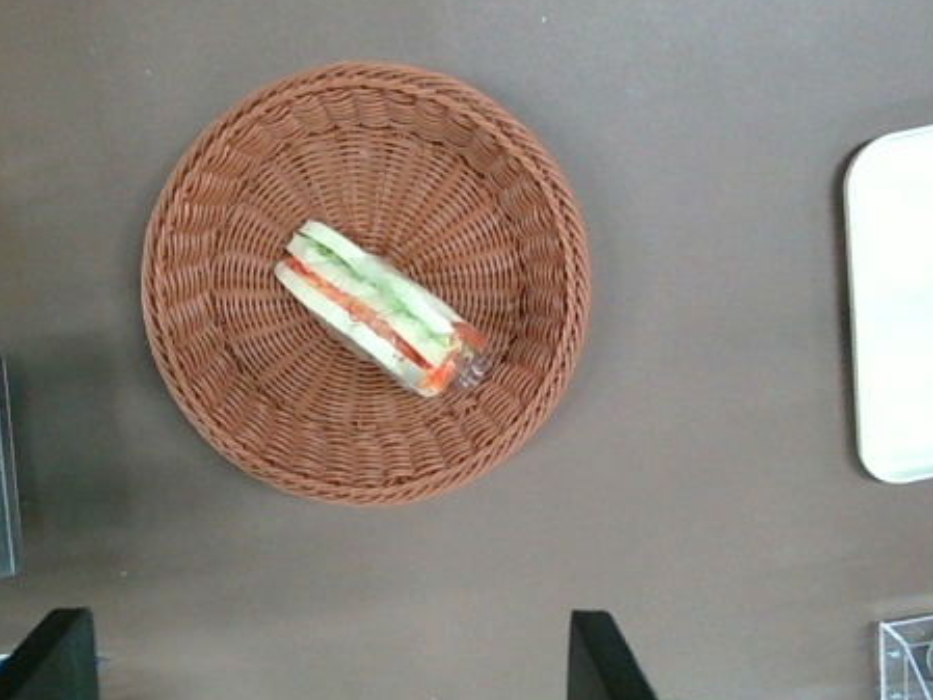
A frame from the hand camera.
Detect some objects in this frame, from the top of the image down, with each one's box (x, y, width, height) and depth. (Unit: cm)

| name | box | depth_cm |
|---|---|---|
| brown wicker basket | [141, 62, 449, 443] | 54.7 |
| wrapped sandwich | [274, 220, 212, 177] | 49.7 |

